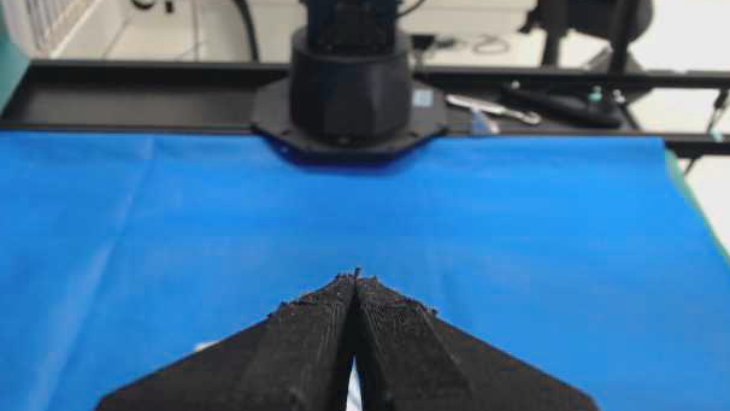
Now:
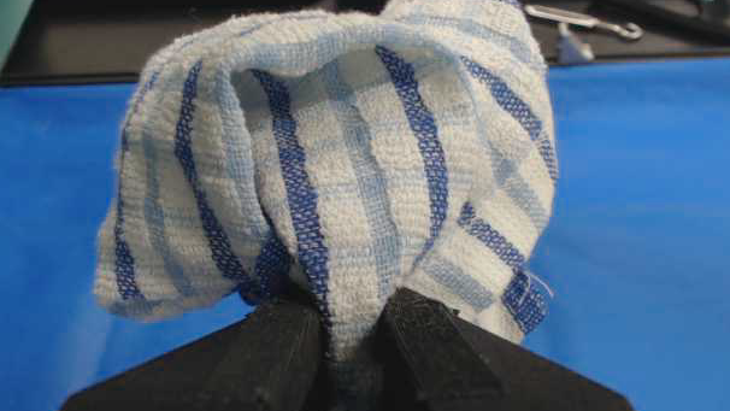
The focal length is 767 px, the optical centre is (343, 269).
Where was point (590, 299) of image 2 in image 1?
[491, 299]
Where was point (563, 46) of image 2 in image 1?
[474, 122]
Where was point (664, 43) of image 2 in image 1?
[559, 128]
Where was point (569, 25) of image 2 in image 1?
[481, 111]
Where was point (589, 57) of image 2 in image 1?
[496, 131]
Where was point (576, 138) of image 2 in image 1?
[485, 188]
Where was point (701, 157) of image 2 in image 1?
[583, 205]
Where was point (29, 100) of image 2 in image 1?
[24, 142]
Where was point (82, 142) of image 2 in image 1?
[71, 175]
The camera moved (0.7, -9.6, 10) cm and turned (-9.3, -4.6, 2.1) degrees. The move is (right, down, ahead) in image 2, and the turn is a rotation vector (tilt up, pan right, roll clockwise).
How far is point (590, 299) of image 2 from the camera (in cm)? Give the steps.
In image 1: (491, 299)
Lens distortion: small
Without the rotation = (491, 299) rotated by (9.3, 4.6, -2.1) degrees = (556, 167)
Disparity in y = 167 - 299 = -132 px
Pixels from centre = 167 - 269 = -102 px
Depth = (focal length * move down - pixels from centre * move ahead) / disparity = (767 * (-9.6) - (-102) * 10) / (-132) = (-7363.2 - (-1020)) / (-132) = -6343.2 / (-132) = 48.1 cm
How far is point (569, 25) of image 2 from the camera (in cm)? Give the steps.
In image 1: (481, 111)
Lens distortion: small
Without the rotation = (481, 111) rotated by (9.3, 4.6, -2.1) degrees = (546, -35)
Disparity in y = -35 - 25 = -60 px
Pixels from centre = -35 - 269 = -304 px
Depth = (focal length * move down - pixels from centre * move ahead) / disparity = (767 * (-9.6) - (-304) * 10) / (-60) = (-7363.2 - (-3040)) / (-60) = -4323.2 / (-60) = 72.1 cm
